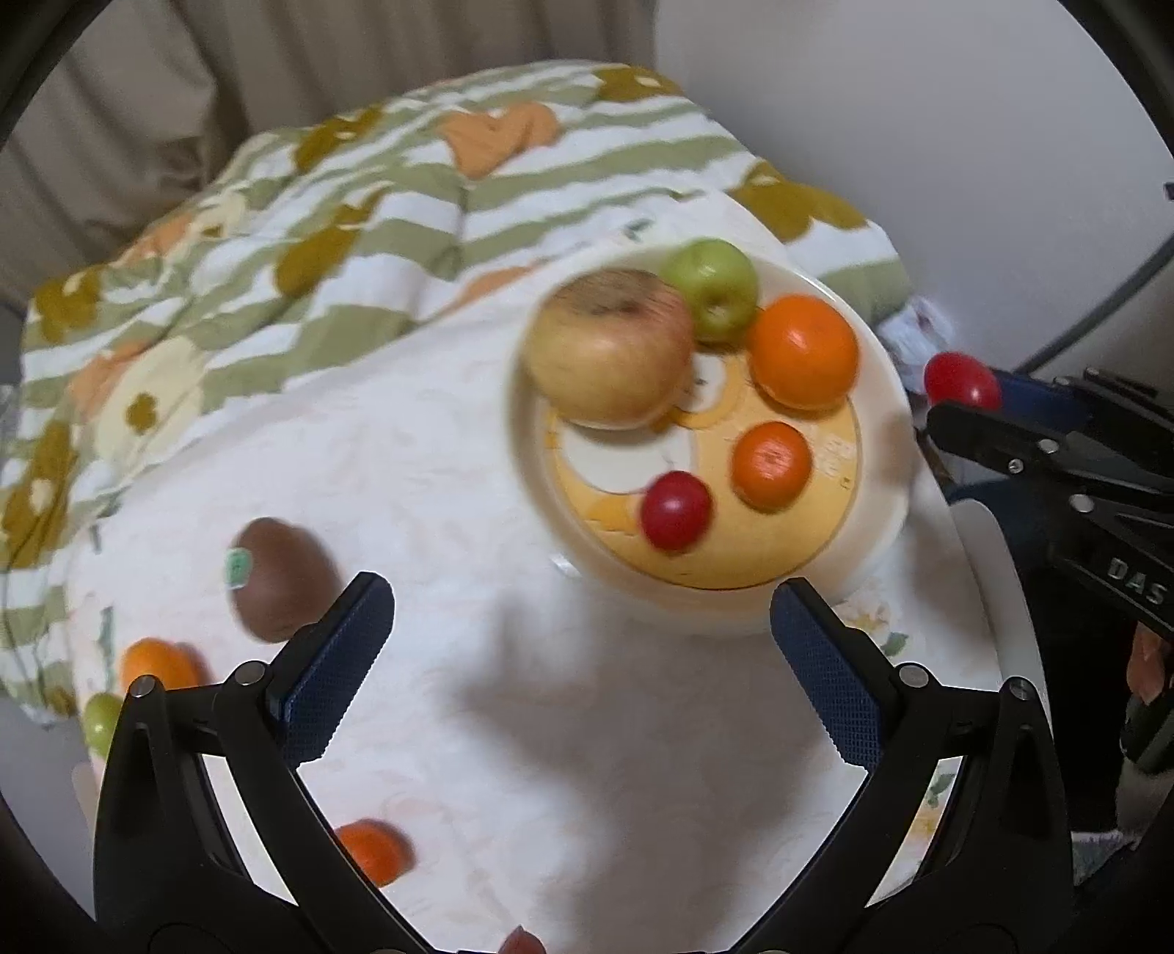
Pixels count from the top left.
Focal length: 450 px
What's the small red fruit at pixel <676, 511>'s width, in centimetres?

Around 3.0 cm.

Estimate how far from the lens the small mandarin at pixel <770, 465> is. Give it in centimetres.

Around 17.5 cm.

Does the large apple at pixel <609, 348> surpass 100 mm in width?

No.

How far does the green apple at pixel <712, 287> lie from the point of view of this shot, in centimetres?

Around 19.6 cm.

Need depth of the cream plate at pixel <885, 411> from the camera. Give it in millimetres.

Around 192 mm.

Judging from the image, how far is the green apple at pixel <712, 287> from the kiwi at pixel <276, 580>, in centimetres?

Around 23.9 cm.

